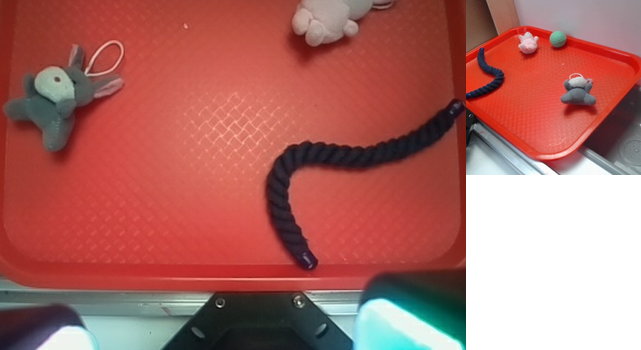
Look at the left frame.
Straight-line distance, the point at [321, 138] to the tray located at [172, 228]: 14.1 cm.
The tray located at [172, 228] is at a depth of 28.4 cm.
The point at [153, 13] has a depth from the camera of 30.7 cm.
